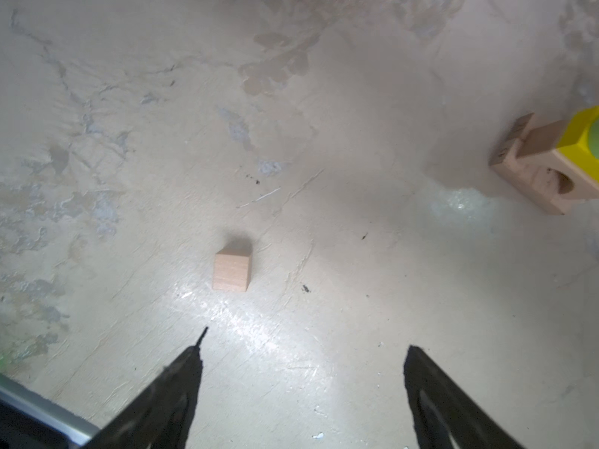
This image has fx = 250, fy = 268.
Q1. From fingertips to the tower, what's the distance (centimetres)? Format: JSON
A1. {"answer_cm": 23.5}

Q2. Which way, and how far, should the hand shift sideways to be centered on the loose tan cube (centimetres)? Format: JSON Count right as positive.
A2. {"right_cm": -5.1}

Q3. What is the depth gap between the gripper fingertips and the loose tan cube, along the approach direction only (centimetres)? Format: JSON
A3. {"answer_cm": 9.1}

